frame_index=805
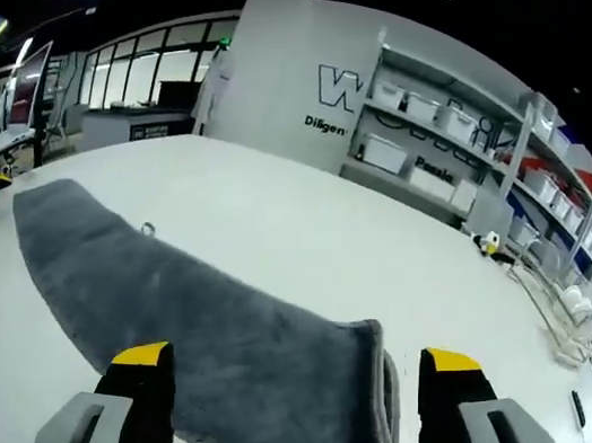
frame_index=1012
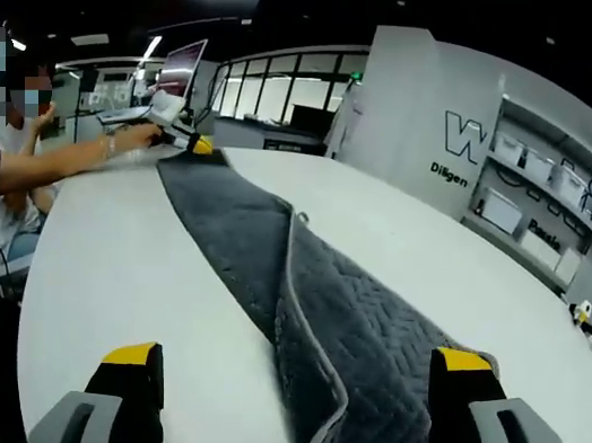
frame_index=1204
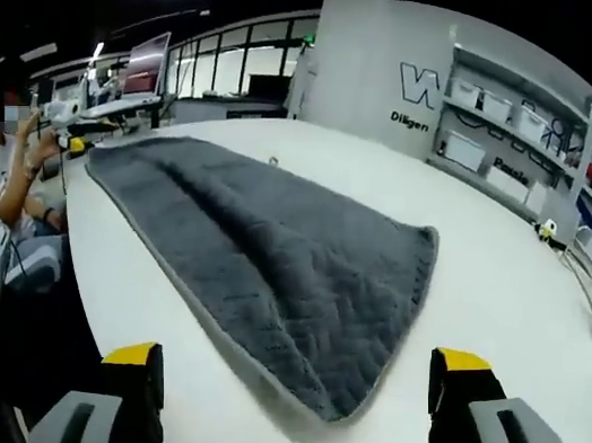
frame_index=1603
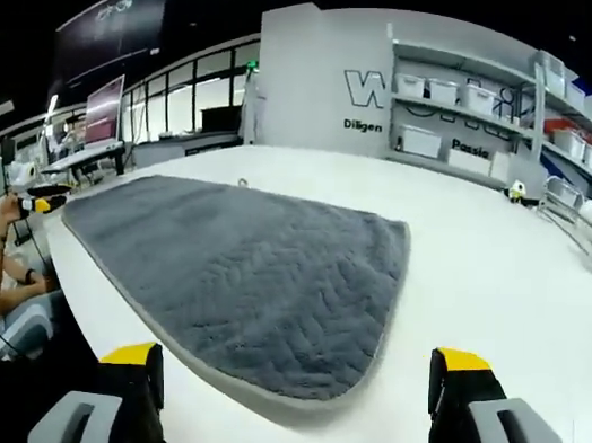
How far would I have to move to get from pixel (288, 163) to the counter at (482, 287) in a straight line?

70.6 centimeters

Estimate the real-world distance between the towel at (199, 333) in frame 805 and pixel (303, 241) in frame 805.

24.9 centimeters

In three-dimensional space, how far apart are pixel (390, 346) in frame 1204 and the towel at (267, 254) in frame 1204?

14.0 centimeters

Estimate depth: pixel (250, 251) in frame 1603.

27.4 centimeters

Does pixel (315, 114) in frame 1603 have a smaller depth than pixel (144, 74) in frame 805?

yes

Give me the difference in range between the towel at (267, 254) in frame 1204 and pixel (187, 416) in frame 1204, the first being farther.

13.0 centimeters

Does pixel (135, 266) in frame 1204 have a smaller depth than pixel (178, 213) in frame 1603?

yes

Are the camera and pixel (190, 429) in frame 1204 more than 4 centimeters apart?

yes

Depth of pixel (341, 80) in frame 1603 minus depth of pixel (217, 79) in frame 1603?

-130.2 centimeters

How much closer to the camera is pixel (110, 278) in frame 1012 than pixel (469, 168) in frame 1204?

161.6 centimeters

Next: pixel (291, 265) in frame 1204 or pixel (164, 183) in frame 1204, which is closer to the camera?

pixel (291, 265) in frame 1204

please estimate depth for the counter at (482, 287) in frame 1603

21.7 centimeters

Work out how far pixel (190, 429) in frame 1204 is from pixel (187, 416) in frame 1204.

1.0 centimeters

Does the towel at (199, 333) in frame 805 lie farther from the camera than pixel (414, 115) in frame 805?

no

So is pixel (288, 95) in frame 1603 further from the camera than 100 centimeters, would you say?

yes

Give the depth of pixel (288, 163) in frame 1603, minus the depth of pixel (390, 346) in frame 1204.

65.3 centimeters

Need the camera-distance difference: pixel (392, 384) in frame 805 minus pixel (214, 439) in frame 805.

6.1 centimeters

